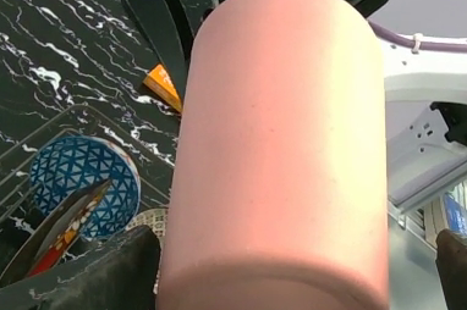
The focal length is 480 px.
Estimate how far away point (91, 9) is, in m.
0.781
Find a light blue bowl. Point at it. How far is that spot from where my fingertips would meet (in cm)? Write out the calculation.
Where the fingertips would meet: pixel (298, 233), depth ≈ 14.9 cm
Light blue bowl: pixel (73, 161), depth ≈ 50.2 cm
Ahead = object depth − fingertip depth = 50.2 − 14.9 = 35.3 cm
Right of the fingertips ≈ -24.3 cm
Down from the fingertips ≈ -3.0 cm
Distance = √(ahead² + right² + down²) = √(35.3² + (-24.3)² + (-3.0)²) = 43.0 cm
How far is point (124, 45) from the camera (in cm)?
78.6
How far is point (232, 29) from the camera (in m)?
0.151
